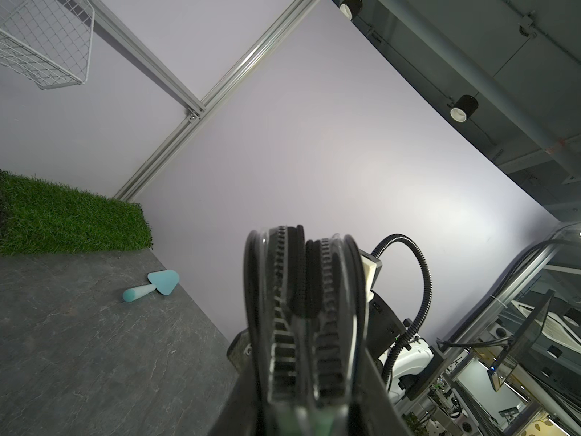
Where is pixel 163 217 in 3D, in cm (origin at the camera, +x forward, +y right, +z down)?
(80.7, -40.6, -0.3)

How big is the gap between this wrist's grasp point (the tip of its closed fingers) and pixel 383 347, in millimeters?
182

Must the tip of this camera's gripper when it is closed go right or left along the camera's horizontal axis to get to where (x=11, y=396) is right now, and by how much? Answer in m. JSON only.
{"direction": "left", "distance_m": 0.348}

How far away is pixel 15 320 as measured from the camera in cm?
38.0

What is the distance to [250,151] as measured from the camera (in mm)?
793

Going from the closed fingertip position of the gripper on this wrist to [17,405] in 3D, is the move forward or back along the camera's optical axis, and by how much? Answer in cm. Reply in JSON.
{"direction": "forward", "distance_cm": 22.3}

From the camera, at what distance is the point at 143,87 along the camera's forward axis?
24.46 inches

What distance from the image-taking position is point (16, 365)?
0.345 meters

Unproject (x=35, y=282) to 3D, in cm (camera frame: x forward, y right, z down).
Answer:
(44.1, -43.7, 10.3)

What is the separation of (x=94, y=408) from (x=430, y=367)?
0.531 metres

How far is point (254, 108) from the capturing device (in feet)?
2.632

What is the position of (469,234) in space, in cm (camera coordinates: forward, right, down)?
(69.3, 52.5, 4.6)

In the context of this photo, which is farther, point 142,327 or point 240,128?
point 240,128

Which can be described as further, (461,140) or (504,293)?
(461,140)

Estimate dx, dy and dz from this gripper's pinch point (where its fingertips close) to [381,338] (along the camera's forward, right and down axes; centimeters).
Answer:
(14.4, 8.6, 6.2)

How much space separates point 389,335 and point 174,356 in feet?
1.622

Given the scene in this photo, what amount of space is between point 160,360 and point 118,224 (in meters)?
0.350

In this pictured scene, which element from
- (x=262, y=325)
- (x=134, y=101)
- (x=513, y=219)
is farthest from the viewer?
(x=513, y=219)

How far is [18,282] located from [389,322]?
0.572 m

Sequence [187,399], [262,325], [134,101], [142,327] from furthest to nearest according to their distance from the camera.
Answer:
[134,101]
[142,327]
[187,399]
[262,325]

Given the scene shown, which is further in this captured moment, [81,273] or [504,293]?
[504,293]

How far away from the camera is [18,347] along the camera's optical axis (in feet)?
1.181

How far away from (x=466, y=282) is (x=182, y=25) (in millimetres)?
972

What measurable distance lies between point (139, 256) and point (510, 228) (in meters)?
1.053

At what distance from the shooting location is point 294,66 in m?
0.795

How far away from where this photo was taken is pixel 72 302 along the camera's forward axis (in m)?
0.465

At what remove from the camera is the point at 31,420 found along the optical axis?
318mm
